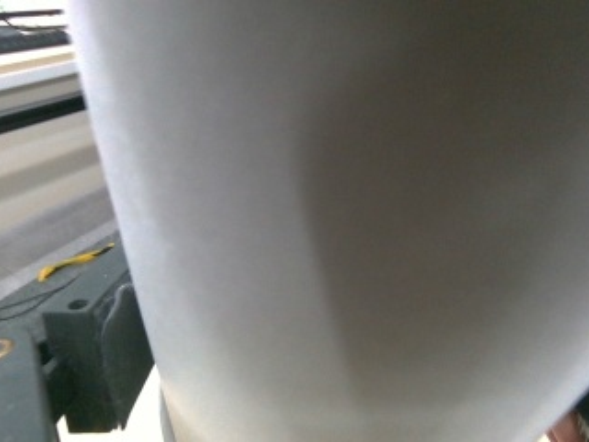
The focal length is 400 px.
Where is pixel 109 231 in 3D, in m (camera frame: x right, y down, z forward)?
(-0.806, 0.044, 1.746)

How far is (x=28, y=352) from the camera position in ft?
0.206

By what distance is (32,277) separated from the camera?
146.1 centimetres

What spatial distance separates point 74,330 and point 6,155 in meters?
1.479

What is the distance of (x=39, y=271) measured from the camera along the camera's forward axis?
4.835 feet

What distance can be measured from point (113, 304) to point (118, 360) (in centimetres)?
1.0

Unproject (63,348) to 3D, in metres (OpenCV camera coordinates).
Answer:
(-0.040, 0.022, 0.069)

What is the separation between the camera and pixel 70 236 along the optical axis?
1683 millimetres

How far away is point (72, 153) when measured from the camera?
1.447 meters

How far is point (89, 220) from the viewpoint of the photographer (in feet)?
5.739

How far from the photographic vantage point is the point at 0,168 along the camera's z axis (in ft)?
4.099

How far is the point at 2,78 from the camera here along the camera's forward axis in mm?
1049

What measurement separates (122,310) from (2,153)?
1.470m

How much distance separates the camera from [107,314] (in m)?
0.070

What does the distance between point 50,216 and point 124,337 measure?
169.4 centimetres

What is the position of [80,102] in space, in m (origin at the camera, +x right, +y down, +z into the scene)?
(-0.523, -0.290, 0.976)
